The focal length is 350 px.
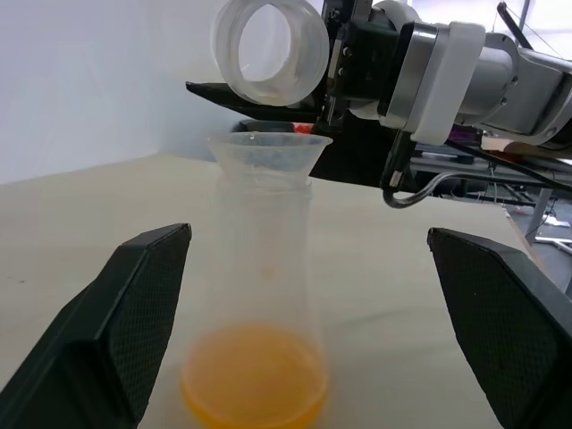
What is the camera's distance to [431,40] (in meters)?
0.150

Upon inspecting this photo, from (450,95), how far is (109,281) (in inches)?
6.03

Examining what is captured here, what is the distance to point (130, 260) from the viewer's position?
0.069 metres

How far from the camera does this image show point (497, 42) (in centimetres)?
19.9

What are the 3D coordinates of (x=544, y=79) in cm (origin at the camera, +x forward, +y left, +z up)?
(20.4, -15.1, 8.0)

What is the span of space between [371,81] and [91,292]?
0.490ft

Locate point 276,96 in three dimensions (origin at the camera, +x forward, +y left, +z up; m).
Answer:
(0.185, 0.005, 0.062)

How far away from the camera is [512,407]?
0.065 meters

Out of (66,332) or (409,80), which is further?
(409,80)

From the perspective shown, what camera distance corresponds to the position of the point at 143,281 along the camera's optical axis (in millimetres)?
68

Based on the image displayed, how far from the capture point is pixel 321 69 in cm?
17.6

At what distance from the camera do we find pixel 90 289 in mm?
63

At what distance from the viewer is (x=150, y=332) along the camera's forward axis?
0.233 feet

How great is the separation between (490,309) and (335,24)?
6.04 inches

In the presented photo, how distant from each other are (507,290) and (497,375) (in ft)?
0.055

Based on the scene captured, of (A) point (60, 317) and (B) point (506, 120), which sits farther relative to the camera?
(B) point (506, 120)

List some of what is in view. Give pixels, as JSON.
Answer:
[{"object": "small clear conical flask", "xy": [260, 305]}, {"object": "clear funnel", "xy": [269, 152]}]

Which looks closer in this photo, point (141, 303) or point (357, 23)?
point (141, 303)
